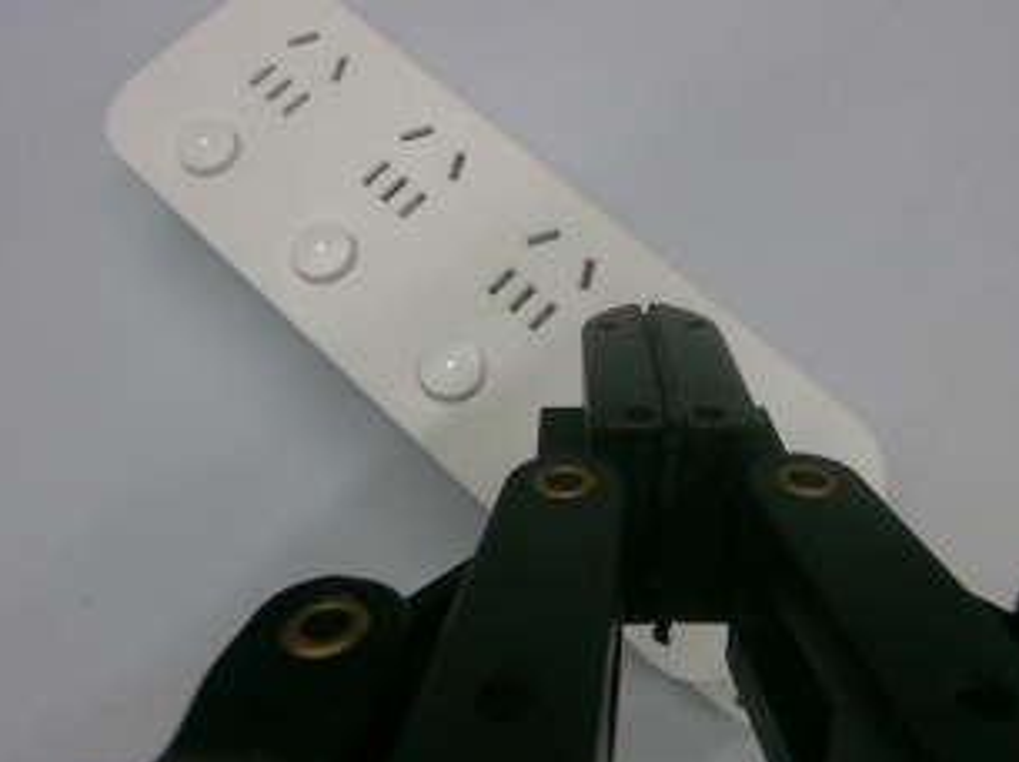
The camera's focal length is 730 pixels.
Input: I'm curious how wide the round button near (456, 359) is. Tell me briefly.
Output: 1.4 cm or so.
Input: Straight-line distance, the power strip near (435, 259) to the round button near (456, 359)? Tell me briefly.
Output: They're about 2.6 cm apart.
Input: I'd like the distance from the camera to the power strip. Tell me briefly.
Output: Roughly 16.9 cm from the viewpoint.
